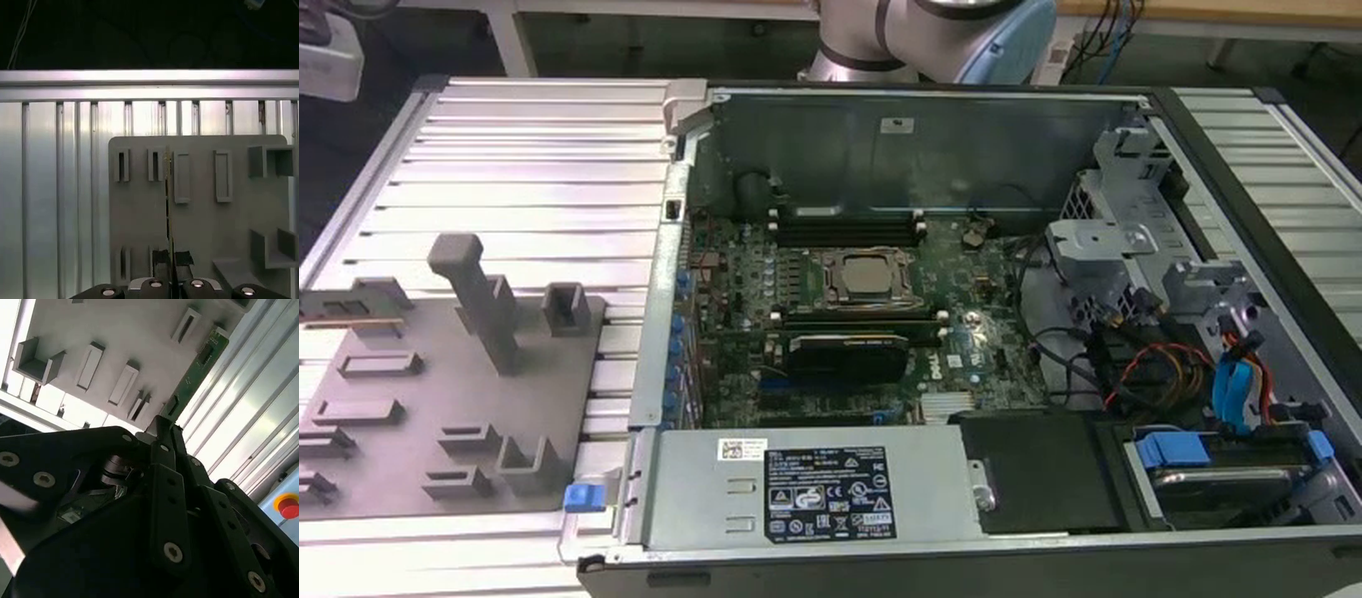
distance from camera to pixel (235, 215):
33 cm.
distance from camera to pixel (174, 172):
32 cm.
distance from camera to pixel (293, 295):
33 cm.
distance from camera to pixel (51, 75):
34 cm.
